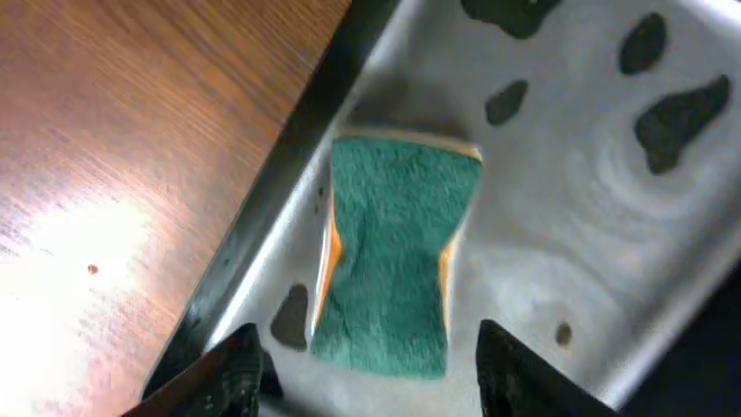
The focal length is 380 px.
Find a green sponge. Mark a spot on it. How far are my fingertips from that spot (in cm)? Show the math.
Where the fingertips would meet: pixel (367, 342), depth ≈ 9.5 cm
Green sponge: pixel (394, 255), depth ≈ 14.1 cm
Ahead = object depth − fingertip depth = 14.1 − 9.5 = 4.6 cm
Right of the fingertips ≈ 1.0 cm
Down from the fingertips ≈ -1.6 cm
Total distance = √(ahead² + right² + down²) = √(4.6² + 1.0² + (-1.6)²) = 5.0 cm
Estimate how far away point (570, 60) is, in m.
0.153
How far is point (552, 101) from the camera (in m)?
0.156
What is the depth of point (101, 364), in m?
0.192
